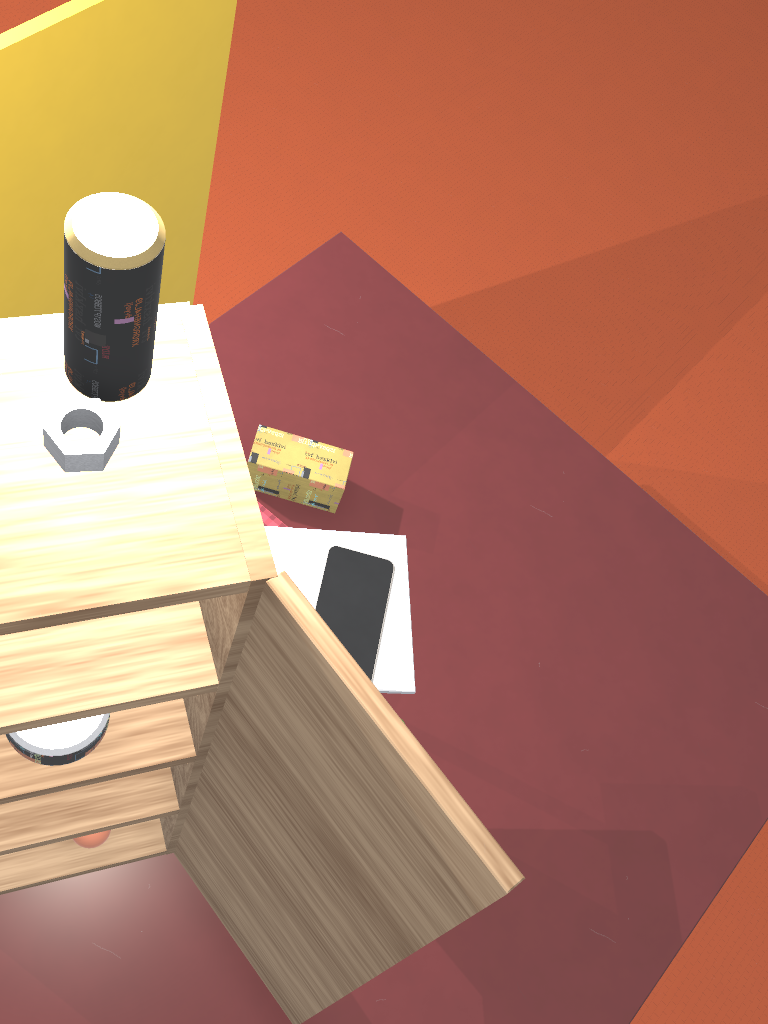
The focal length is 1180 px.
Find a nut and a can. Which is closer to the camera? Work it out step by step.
Nut: pixel (86, 418), depth: about 70.8 cm
Can: pixel (111, 294), depth: about 63.5 cm
Comparison: 63.5 < 70.8
Closer: can
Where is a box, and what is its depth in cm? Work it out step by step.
Location: (298, 468)
Edge pixels: (289, 499), (306, 438)
Apparent span = sqrt((306 - 289)^2 + (499 - 438)^2) = 63 px
Actual span: about 8.3 cm
Depth = focal length * actual span / apparent span = 1180 * 8.3 / 63 = 155.5 cm
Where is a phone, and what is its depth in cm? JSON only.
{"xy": [355, 601], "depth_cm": 124.7}
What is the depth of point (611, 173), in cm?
316.0
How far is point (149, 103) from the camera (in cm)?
166.3
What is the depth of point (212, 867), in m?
1.176
